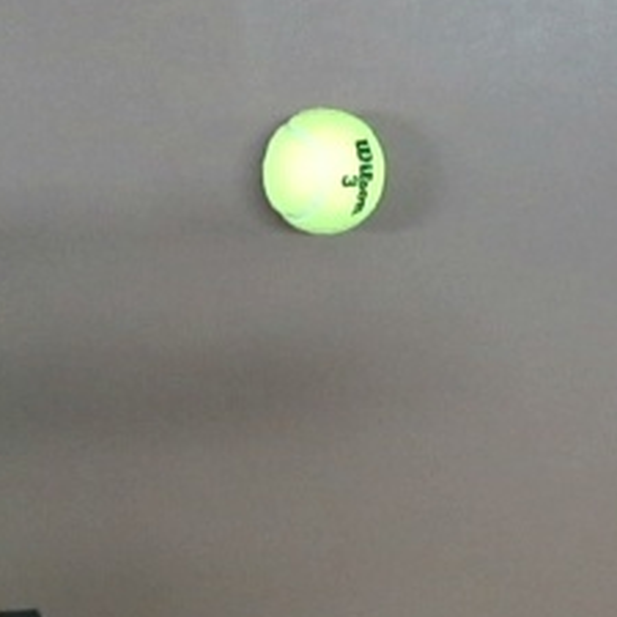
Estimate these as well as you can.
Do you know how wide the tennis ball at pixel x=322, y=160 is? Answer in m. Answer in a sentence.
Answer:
From the image, the width of the tennis ball at pixel x=322, y=160 is estimated at 0.064 m.
